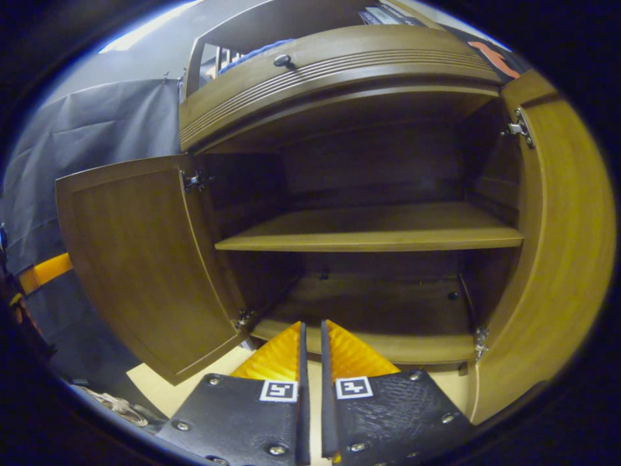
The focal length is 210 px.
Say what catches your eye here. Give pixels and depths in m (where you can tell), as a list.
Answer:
- inner shelf (371,236): 0.295 m
- cord (112,404)

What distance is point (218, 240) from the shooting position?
0.409 m

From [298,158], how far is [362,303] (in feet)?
1.573

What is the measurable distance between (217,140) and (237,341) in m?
0.503

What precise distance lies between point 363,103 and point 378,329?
48.2 cm

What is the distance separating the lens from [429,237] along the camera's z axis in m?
0.246

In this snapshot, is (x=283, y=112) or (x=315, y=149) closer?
(x=283, y=112)

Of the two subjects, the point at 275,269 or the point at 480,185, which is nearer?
the point at 480,185

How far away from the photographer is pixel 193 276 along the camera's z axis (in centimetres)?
35.4

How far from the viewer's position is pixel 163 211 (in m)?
0.302

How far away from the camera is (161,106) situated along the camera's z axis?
20.28 inches

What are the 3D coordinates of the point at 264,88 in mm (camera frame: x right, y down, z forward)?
(-64, -236, 224)

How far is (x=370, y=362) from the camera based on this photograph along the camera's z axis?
8.4 cm

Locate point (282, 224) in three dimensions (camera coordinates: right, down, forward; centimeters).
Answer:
(-6.3, -2.1, 46.0)

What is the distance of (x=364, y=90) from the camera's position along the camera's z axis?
0.187 metres

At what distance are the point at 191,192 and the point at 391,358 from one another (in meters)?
0.524

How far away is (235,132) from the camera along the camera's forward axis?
11.13 inches

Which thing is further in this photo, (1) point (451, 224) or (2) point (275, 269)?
(2) point (275, 269)
